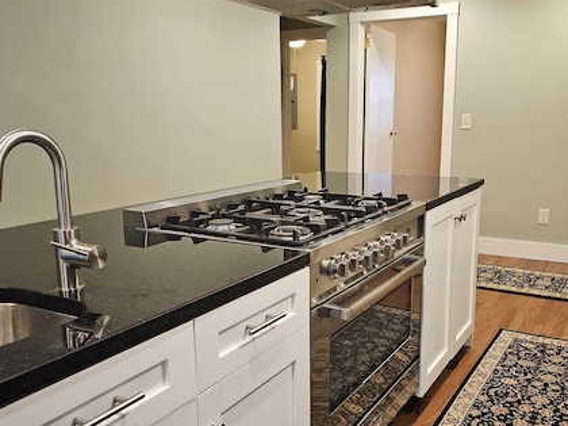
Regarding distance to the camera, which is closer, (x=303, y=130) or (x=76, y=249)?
(x=76, y=249)

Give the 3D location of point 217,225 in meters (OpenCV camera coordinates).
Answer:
(-0.19, 0.04, 1.63)

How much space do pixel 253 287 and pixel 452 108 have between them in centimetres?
400

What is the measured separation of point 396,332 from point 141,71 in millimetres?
1998

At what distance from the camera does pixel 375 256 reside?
5.49ft

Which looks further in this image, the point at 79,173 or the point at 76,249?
the point at 79,173

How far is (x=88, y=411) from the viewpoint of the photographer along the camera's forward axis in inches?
33.9

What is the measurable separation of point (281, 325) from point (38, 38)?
6.49 ft

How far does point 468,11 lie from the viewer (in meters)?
4.55

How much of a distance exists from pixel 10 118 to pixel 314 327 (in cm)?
178

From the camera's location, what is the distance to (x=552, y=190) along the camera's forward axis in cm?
441

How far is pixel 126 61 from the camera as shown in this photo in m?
3.02

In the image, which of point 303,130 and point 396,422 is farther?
point 303,130

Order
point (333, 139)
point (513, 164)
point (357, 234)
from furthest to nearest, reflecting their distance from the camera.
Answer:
point (333, 139), point (513, 164), point (357, 234)

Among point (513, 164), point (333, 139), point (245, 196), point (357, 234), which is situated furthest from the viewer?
point (333, 139)

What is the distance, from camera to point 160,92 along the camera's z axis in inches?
126

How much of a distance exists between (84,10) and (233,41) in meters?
1.11

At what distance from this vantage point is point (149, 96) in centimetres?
315

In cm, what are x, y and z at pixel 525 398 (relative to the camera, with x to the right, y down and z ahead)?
(103, 79, 236)

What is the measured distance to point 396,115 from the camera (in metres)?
6.28

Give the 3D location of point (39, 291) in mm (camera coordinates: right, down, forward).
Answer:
(-460, 149, 1097)

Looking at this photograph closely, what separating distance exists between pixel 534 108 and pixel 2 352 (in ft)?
14.5

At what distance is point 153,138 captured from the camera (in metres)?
3.19
